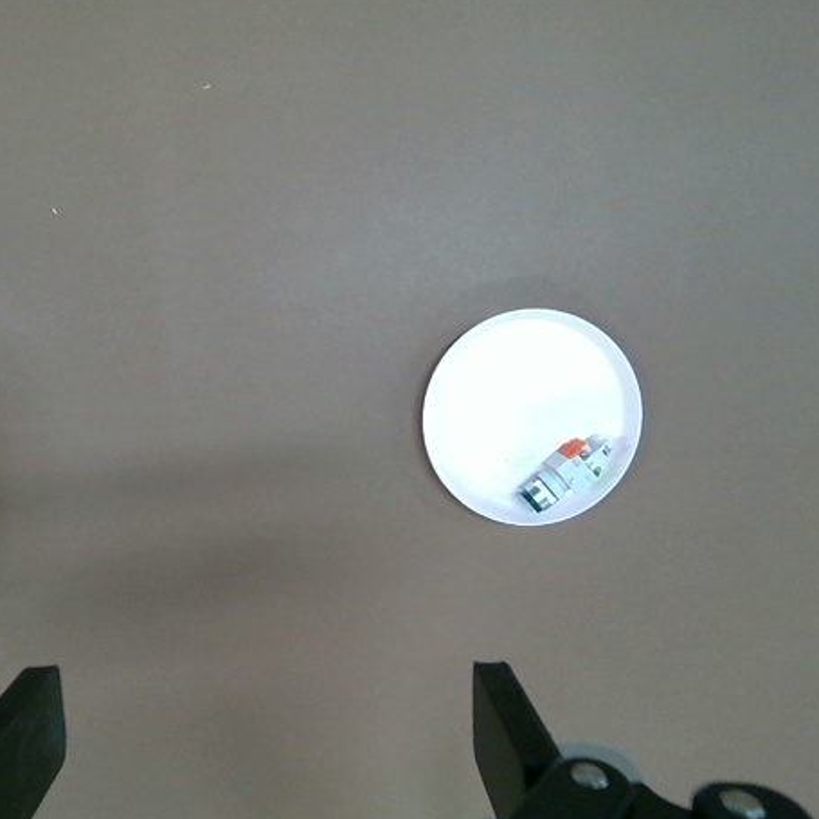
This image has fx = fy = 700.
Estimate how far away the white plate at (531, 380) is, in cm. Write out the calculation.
Physical size: about 18.4 cm
Opposite edges: (423, 417), (641, 417)
Size in pixels = 641 - 423 = 218 px
Depth = focal length * physical size / size in pixels = 700 * 18.4 / 218 = 59.1 cm
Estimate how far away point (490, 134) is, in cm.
57.9
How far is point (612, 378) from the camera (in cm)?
59.0
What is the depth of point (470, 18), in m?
0.57
